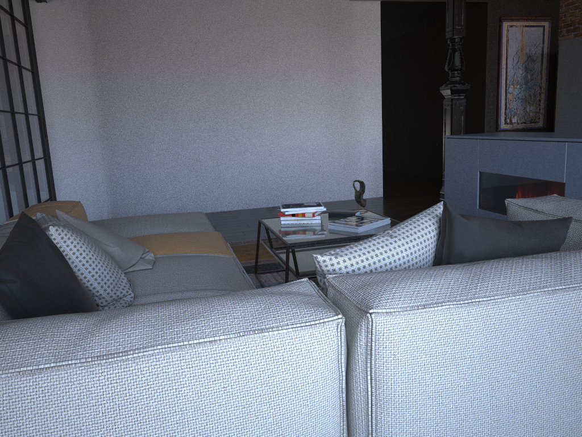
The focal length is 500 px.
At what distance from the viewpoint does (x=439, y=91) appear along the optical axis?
7843mm

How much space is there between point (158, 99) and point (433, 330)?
5270 mm

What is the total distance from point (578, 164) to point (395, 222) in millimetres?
1140

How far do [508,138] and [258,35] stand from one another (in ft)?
11.1

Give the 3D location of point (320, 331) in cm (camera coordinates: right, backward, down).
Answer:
(6, -98, 21)

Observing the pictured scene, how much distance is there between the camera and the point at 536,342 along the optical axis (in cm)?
109

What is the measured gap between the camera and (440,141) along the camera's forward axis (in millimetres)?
7936

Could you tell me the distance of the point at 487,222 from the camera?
1.39 meters

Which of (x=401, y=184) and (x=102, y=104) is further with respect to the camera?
(x=401, y=184)

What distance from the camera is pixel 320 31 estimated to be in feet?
19.8

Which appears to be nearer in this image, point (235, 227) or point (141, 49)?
point (235, 227)

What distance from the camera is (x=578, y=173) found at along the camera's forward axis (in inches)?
118

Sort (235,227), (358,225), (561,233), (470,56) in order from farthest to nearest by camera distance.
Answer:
(470,56) > (235,227) > (358,225) > (561,233)

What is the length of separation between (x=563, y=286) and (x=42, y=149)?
4501mm

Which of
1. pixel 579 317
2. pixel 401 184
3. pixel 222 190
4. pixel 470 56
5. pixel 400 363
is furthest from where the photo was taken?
pixel 401 184

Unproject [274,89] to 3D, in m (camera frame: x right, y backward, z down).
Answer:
(-0.20, -6.03, -1.58)

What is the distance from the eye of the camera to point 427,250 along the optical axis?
4.64ft

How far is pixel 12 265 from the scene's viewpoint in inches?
52.6

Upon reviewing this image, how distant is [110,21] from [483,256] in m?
5.28

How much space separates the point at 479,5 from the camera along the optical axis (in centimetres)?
669

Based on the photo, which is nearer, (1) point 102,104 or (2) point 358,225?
(2) point 358,225

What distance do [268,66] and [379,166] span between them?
1.90 m

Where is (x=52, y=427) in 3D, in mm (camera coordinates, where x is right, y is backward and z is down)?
(-405, -855, 349)
